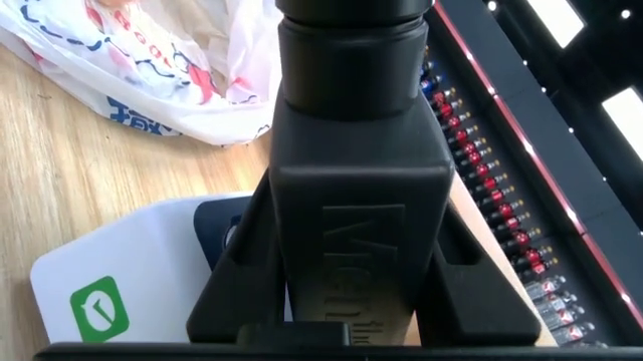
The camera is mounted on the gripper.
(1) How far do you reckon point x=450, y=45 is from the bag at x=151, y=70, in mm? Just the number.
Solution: 2486
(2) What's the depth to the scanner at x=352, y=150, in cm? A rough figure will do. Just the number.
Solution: 6
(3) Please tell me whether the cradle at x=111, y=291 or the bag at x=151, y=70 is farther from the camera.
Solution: bag
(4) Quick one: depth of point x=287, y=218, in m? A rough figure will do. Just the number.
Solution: 0.06
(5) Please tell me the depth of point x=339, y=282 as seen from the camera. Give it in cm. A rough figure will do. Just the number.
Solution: 8
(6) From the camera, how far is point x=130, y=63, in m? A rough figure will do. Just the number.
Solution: 0.15
